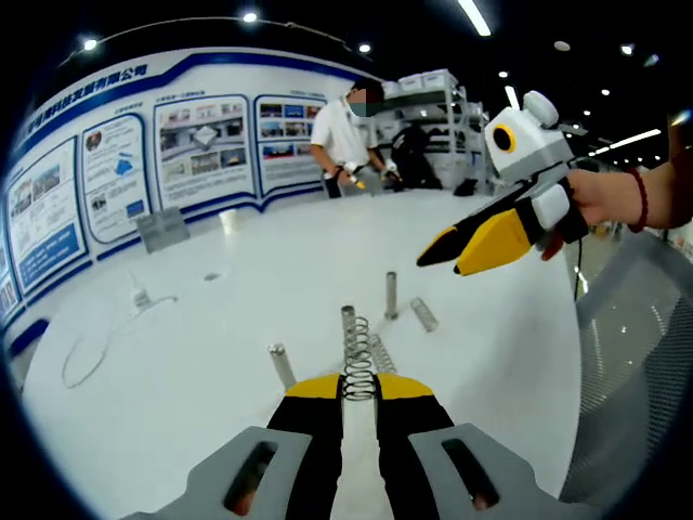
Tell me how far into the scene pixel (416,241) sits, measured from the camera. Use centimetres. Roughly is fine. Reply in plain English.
Pixel (416,241) is at a depth of 53 cm.
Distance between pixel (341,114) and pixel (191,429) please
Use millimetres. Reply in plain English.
The distance separating pixel (341,114) and pixel (191,429) is roughly 1636 mm.
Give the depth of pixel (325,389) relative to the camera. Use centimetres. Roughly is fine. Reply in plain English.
In camera coordinates, pixel (325,389) has a depth of 9 cm.
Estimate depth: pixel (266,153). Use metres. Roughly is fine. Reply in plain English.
The camera sees pixel (266,153) at a depth of 2.05 m.
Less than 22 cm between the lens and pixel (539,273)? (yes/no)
No
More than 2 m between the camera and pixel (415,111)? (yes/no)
Yes
